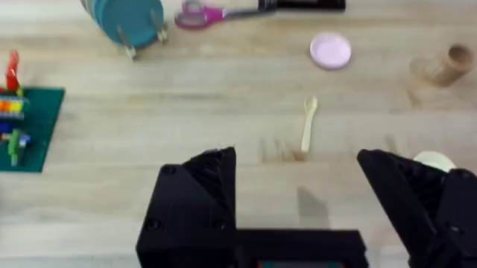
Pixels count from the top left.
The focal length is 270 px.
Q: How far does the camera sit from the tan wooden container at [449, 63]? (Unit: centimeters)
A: roughly 46.6 cm
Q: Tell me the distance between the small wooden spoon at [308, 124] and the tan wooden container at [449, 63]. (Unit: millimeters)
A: roughly 261 mm
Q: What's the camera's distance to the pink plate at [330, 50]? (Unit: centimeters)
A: roughly 53.2 cm
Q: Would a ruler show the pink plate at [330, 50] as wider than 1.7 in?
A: yes
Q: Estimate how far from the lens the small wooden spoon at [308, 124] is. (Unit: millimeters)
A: roughly 480 mm
